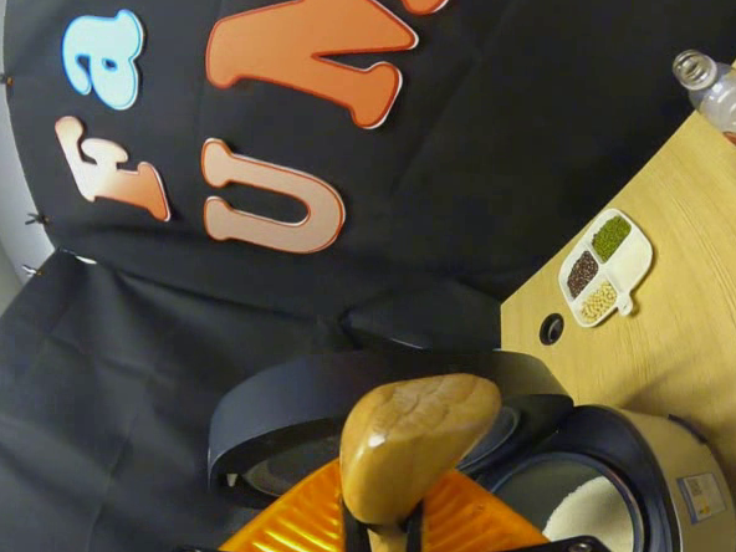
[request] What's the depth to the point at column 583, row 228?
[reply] 629 mm.
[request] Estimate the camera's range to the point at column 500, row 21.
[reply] 382 mm.
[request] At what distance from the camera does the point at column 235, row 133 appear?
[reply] 598 mm.
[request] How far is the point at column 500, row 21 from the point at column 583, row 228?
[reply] 423 mm.
